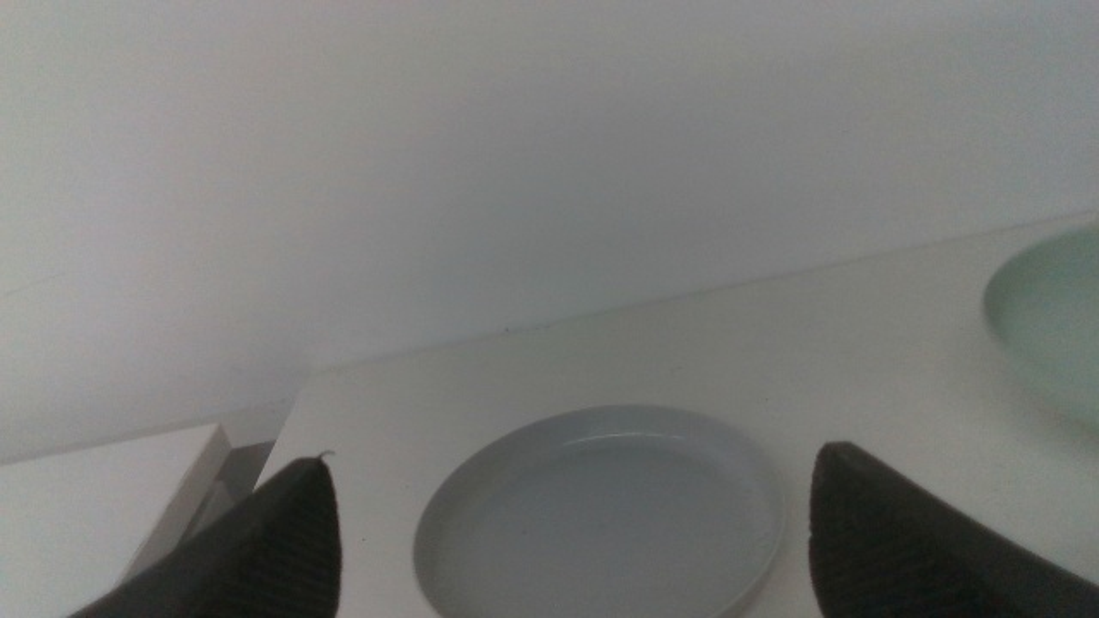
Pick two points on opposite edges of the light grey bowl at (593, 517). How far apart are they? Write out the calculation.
Physical size ~ 18.9 cm
Opposite edges: (425, 511), (783, 511)
Size in the image = 783 - 425 = 358 px
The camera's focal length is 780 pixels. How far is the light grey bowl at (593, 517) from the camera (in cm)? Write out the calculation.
Depth = focal length * physical size / size in the image = 780 * 18.9 / 358 = 41.2 cm
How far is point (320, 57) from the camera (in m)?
0.558
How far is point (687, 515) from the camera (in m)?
0.401
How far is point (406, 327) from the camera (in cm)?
64.8
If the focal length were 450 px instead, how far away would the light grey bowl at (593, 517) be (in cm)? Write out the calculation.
Depth = focal length * physical size / size in the image = 450 * 18.9 / 358 = 23.8 cm
